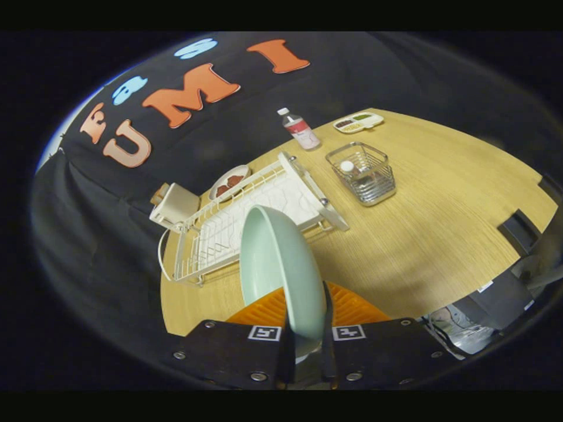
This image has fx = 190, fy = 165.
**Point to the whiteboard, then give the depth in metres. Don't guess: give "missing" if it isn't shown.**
missing

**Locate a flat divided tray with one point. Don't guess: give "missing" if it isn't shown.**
358,122

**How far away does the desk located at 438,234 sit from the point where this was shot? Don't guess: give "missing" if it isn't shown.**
Looking through the camera, the desk located at 438,234 is about 0.210 meters away.

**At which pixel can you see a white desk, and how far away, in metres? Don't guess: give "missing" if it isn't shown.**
missing

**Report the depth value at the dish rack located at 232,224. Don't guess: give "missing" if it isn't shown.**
Along the camera's viewing axis, the dish rack located at 232,224 is 0.503 meters out.

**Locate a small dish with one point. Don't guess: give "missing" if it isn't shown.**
229,183

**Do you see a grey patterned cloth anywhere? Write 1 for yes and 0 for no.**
0

